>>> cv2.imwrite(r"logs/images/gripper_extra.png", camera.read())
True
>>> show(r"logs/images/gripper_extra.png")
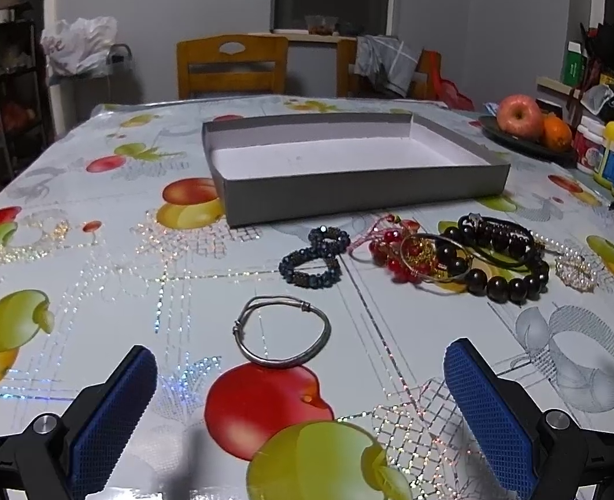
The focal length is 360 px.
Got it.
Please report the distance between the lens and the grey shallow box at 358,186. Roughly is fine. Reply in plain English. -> Along the camera's viewing axis, the grey shallow box at 358,186 is 27 cm out.
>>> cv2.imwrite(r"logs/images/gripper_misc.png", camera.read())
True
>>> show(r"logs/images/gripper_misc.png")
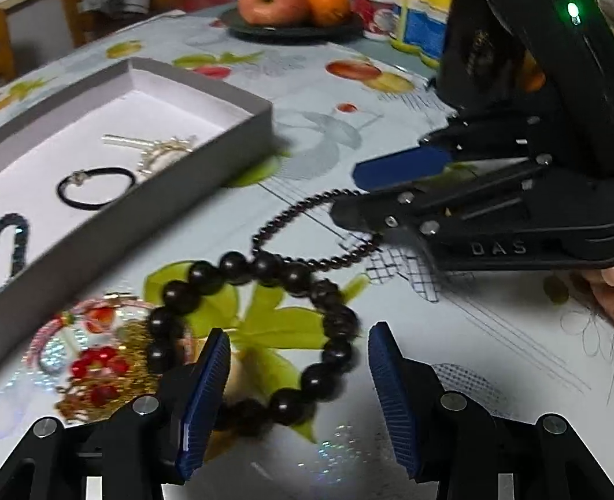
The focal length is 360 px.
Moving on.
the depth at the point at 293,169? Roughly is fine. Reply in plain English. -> In this image, the depth of the point at 293,169 is roughly 22 cm.
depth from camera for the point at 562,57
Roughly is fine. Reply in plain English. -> Along the camera's viewing axis, the point at 562,57 is 7 cm out.
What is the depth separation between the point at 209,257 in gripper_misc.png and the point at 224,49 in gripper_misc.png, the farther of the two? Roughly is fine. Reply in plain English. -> Depth-wise, the point at 224,49 in gripper_misc.png exceeds the point at 209,257 in gripper_misc.png by 21 cm.
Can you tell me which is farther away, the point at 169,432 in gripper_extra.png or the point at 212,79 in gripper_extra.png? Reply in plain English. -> Of the two, the point at 169,432 in gripper_extra.png and the point at 212,79 in gripper_extra.png, the farther is the point at 212,79 in gripper_extra.png.
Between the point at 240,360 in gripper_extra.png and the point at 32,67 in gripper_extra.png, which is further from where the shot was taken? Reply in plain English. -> Between the point at 240,360 in gripper_extra.png and the point at 32,67 in gripper_extra.png, the one that lies farther from the camera is the point at 32,67 in gripper_extra.png.
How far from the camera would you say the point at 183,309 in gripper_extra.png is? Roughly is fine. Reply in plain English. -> The point at 183,309 in gripper_extra.png is at a depth of 19 cm.
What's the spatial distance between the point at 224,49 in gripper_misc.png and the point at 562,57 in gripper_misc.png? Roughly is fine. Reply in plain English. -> A string stretched from the point at 224,49 in gripper_misc.png to the point at 562,57 in gripper_misc.png would measure 41 cm.
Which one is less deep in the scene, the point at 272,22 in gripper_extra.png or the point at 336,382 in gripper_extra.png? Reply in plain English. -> Comparing how far the point at 272,22 in gripper_extra.png and the point at 336,382 in gripper_extra.png are from the camera, the nearer is the point at 336,382 in gripper_extra.png.
